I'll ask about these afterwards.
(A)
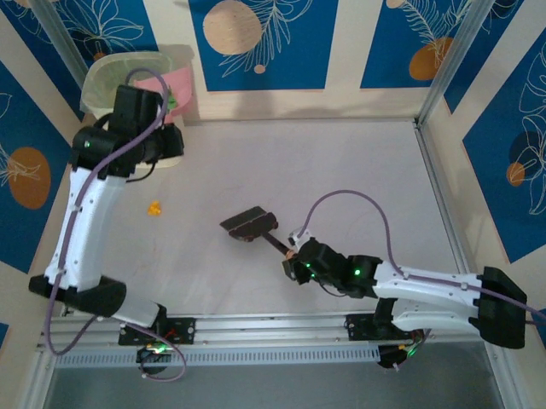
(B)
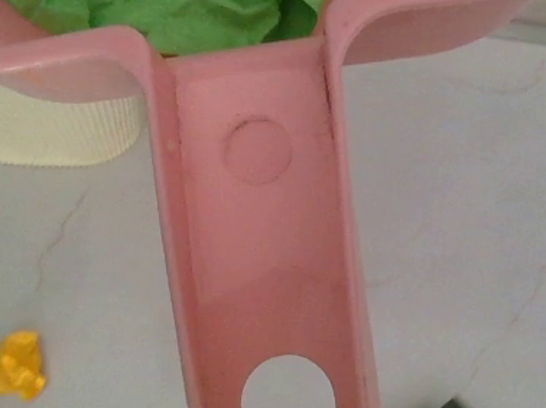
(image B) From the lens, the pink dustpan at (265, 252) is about 3.1 inches away.
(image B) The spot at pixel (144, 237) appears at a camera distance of 19.1 inches.
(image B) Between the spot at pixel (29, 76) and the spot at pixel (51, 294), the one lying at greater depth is the spot at pixel (51, 294).
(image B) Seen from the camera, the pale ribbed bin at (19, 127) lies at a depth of 16.5 inches.
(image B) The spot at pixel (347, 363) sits 3.0 inches from the camera.
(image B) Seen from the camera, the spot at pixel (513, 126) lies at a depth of 22.5 inches.
